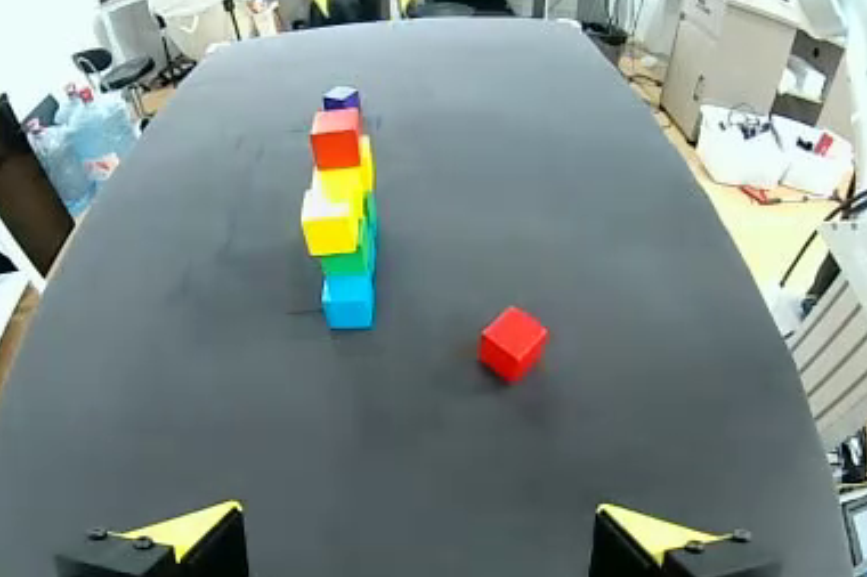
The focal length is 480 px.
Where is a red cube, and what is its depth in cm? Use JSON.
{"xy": [514, 338], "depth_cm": 29.3}
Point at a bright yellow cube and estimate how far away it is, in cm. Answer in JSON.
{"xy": [331, 224], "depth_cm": 28.1}
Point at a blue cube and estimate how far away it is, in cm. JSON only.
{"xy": [345, 293], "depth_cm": 31.8}
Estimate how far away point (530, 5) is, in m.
2.430
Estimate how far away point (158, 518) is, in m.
0.258
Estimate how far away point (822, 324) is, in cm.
51.3
